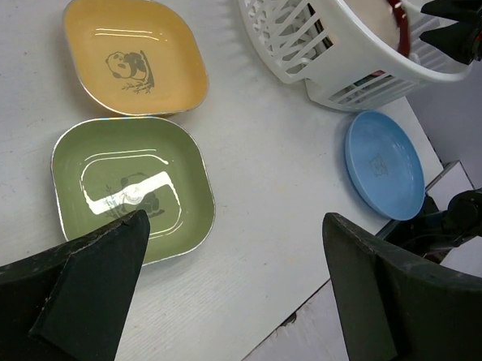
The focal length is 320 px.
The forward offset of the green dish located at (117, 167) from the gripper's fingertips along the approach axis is 14cm.
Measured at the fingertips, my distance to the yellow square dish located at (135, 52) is 31cm.
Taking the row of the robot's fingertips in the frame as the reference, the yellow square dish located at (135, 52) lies above it.
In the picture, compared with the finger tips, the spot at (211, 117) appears higher.
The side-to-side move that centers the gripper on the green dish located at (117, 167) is 13cm to the left.
